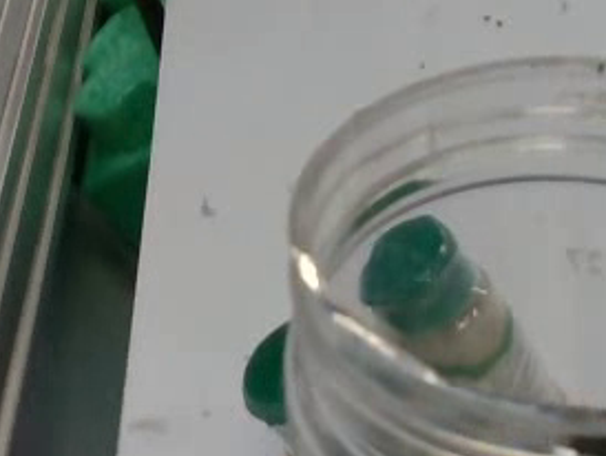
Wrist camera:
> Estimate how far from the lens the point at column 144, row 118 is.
It's roughly 922 mm from the lens.
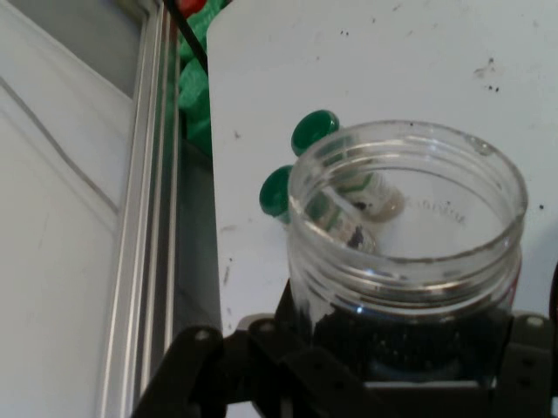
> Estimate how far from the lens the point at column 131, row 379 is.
It's roughly 533 mm from the lens.
